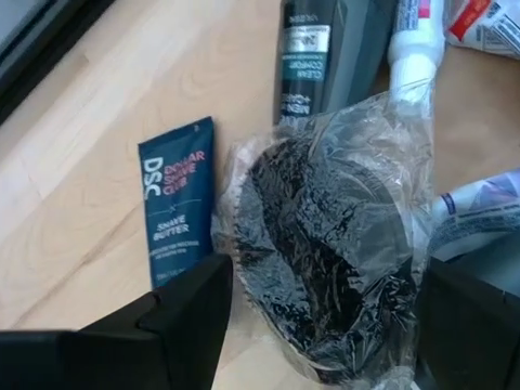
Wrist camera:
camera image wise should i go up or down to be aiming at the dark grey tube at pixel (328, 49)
Up in the wrist-cam view.
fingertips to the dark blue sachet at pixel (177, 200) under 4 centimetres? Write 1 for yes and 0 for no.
0
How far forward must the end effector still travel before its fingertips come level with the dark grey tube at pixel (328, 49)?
It's 4.0 centimetres.
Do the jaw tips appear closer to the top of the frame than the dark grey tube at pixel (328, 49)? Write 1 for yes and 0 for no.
0.
